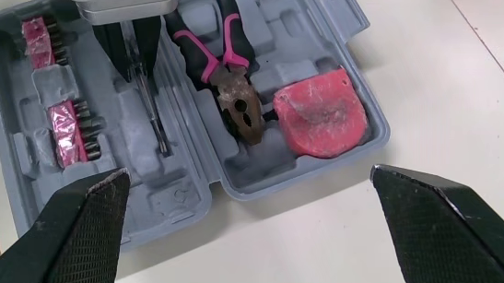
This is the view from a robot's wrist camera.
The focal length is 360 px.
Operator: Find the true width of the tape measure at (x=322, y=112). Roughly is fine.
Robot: 6 centimeters
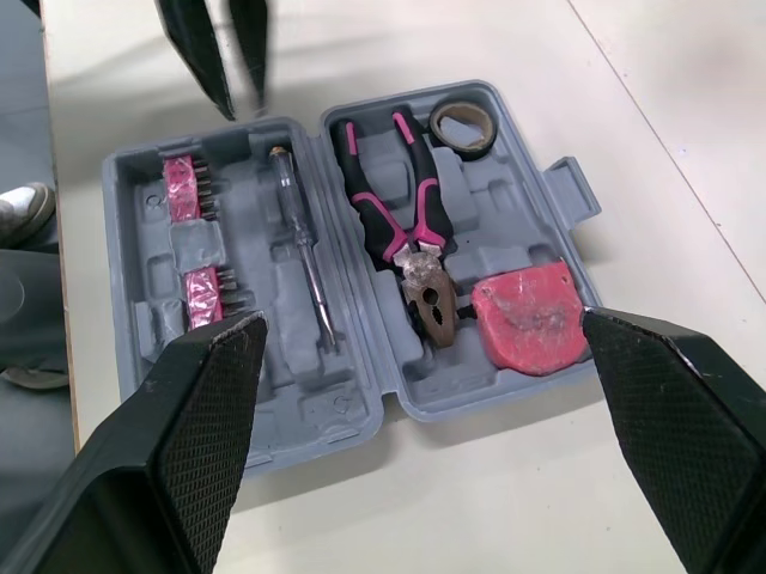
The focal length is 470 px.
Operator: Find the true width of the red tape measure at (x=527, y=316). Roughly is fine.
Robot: 6 centimeters
